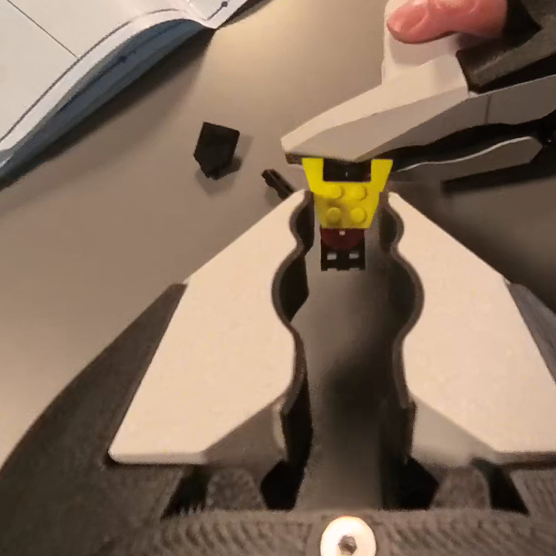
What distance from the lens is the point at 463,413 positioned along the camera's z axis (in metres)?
0.067

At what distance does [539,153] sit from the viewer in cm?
16.9

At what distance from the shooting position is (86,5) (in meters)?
0.191

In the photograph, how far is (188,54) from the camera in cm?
21.4

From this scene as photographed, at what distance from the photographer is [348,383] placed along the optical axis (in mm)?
179

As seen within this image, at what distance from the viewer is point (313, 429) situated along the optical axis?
175 mm

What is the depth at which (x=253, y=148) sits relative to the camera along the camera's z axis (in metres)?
0.202

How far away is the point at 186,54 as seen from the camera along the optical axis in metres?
0.214

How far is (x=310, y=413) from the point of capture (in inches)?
6.71
